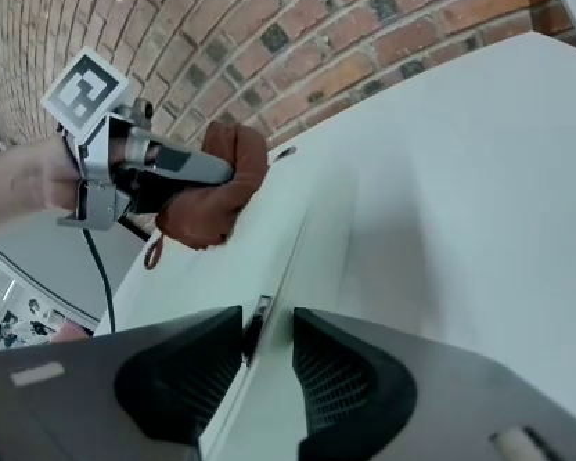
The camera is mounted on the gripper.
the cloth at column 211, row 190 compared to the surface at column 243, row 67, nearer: the cloth at column 211, row 190
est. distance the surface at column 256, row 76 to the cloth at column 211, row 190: 0.288 m
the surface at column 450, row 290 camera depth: 0.111 m
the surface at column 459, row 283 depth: 0.110 m
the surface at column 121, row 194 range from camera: 0.163 m
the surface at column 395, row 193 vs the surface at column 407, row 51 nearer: the surface at column 395, row 193
